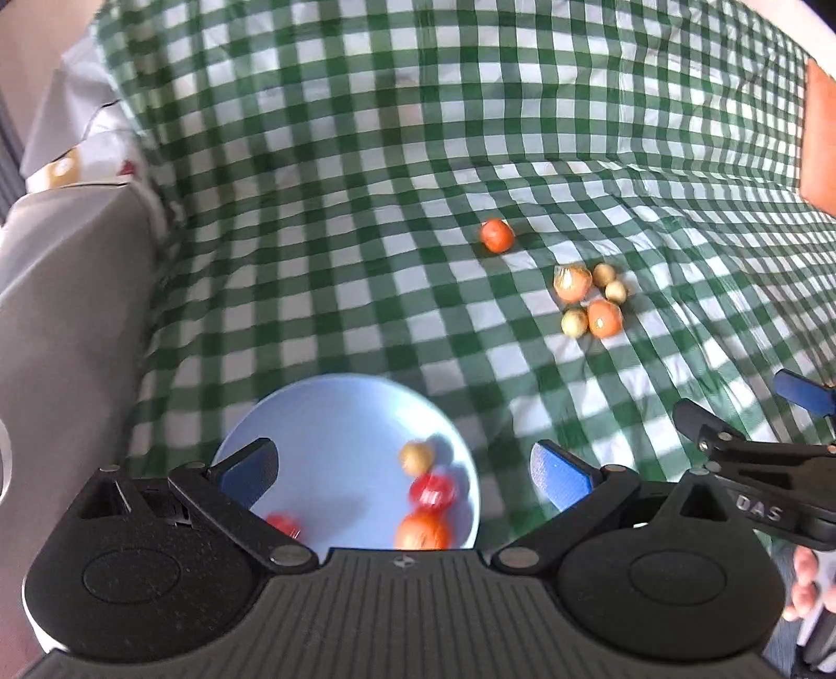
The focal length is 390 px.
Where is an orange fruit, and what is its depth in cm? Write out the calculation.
Location: (497, 236)
Edges: (486, 221), (507, 249)
Size in the image = sqrt((507 - 486)^2 + (249 - 221)^2) = 35 px
Physical size ≈ 3.7 cm
Depth = focal length * physical size / size in the image = 390 * 3.7 / 35 = 41.2 cm
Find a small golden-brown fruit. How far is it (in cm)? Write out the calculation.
Location: (416, 456)
Edges: (409, 442), (425, 473)
Size in the image = sqrt((425 - 409)^2 + (473 - 442)^2) = 35 px
Physical size ≈ 2.4 cm
Depth = focal length * physical size / size in the image = 390 * 2.4 / 35 = 26.7 cm
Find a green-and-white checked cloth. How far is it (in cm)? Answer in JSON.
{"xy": [332, 149], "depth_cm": 46.9}
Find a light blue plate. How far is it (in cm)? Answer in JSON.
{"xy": [338, 432], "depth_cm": 29.1}
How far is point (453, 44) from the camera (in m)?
0.395
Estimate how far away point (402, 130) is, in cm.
47.2
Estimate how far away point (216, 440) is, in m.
0.293
